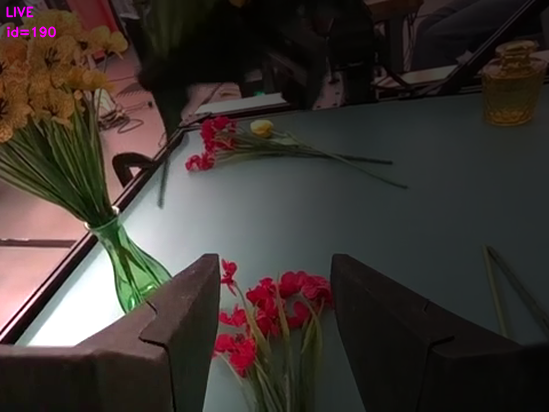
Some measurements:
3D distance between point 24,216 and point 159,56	296.0 centimetres
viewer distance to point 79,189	26.5 centimetres
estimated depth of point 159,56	26.1 centimetres
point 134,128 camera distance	340.3 centimetres
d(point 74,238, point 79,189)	225.1 centimetres
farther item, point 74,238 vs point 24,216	point 24,216
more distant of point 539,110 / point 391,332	point 539,110
